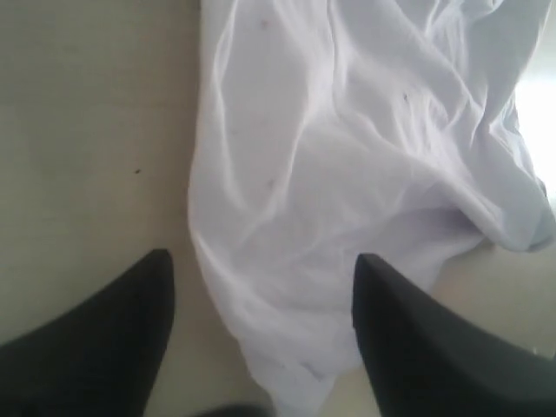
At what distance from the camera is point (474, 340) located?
2.95 inches

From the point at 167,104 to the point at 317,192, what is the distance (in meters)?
0.078

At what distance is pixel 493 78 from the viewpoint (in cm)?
39.9

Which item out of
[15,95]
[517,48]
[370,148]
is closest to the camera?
[15,95]

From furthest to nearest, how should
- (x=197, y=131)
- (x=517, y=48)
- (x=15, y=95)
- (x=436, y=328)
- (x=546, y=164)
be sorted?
(x=546, y=164) → (x=517, y=48) → (x=197, y=131) → (x=15, y=95) → (x=436, y=328)

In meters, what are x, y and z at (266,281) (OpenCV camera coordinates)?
(-0.004, 0.041, 0.189)

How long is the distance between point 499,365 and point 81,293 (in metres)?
0.126

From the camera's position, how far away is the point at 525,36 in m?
0.411

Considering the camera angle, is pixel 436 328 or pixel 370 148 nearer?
pixel 436 328

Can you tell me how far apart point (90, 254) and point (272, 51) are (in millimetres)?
112

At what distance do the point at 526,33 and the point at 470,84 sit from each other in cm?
9.8

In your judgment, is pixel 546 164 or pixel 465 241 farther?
pixel 546 164

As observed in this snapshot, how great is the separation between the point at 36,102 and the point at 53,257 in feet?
0.163

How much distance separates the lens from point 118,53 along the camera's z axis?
6.18 inches

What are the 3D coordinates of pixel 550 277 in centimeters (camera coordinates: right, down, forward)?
(39.3, 12.7, 61.9)

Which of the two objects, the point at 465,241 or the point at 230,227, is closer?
the point at 230,227

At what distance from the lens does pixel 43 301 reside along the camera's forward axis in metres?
0.136

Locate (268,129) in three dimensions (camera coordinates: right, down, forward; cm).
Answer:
(-0.4, -2.6, 18.7)

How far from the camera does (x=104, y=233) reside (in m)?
0.150

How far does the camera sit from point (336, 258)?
0.751ft

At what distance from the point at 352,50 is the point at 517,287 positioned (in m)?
0.396

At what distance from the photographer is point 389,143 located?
0.235 metres

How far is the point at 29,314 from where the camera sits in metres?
0.133
